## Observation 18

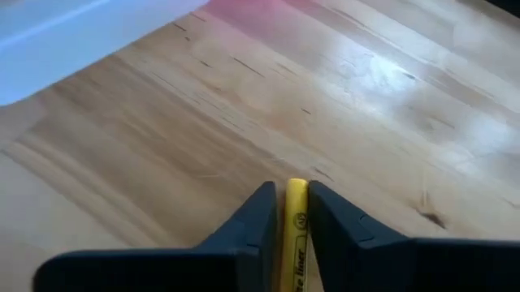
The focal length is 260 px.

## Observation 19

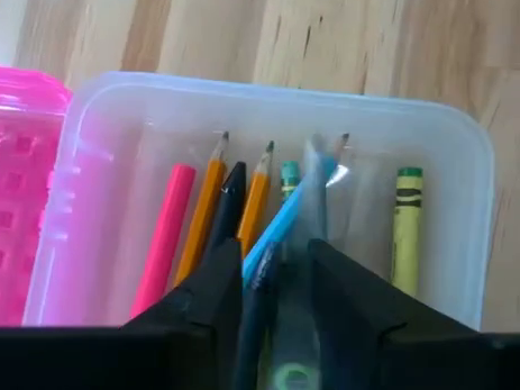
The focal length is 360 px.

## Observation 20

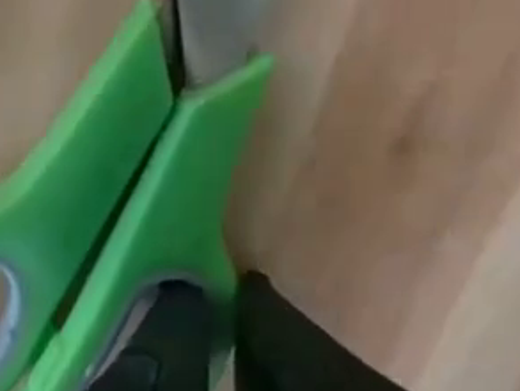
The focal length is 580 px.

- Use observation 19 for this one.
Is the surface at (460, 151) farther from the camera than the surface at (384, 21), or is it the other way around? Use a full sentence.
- Of the two, the surface at (460, 151) and the surface at (384, 21), the farther is the surface at (384, 21).
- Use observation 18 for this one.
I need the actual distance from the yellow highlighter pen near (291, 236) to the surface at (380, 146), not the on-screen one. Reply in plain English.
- Straight-line distance, the yellow highlighter pen near (291, 236) to the surface at (380, 146): 7.2 cm.
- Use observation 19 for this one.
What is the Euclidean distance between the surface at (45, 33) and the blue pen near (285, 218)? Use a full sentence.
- The surface at (45, 33) and the blue pen near (285, 218) sit about 14.5 cm from each other.
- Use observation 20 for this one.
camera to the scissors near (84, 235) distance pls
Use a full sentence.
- The camera's distance to the scissors near (84, 235) comes out to 8.0 cm.
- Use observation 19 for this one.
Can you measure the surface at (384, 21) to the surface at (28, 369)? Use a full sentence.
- Between the surface at (384, 21) and the surface at (28, 369), the distance is 16.3 cm.
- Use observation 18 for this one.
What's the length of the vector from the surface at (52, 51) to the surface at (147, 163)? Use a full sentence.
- The vector from the surface at (52, 51) to the surface at (147, 163) has a length of 6.6 cm.
